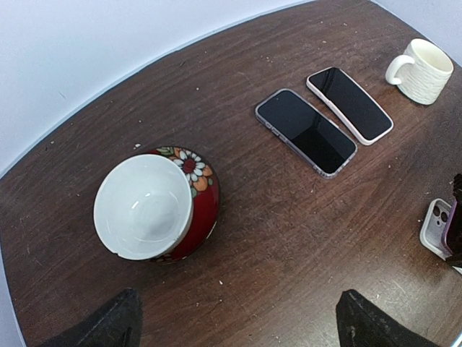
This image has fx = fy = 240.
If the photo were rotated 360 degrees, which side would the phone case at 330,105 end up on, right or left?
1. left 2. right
2. right
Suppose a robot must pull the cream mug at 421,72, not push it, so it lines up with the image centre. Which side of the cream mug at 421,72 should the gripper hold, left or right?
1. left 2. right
1. left
